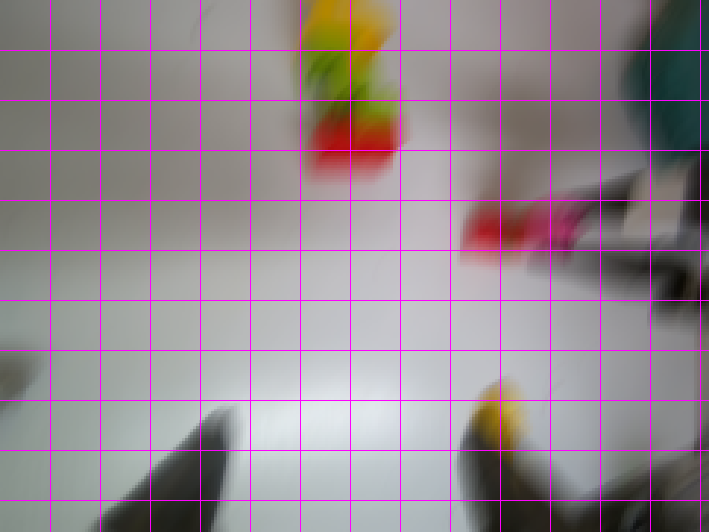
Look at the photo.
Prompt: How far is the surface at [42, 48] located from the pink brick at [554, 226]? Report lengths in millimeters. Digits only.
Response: 368

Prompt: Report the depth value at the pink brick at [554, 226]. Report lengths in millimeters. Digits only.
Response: 252

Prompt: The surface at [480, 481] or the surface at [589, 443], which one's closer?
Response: surface at [480, 481]

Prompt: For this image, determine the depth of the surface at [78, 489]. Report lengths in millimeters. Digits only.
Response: 173

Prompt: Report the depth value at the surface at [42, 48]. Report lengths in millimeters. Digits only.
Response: 166

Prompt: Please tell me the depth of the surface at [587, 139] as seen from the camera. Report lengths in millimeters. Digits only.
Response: 386

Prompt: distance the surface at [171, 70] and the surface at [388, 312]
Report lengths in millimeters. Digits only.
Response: 231

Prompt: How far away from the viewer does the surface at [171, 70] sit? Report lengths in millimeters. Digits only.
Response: 194

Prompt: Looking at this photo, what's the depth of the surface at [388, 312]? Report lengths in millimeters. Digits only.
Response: 263

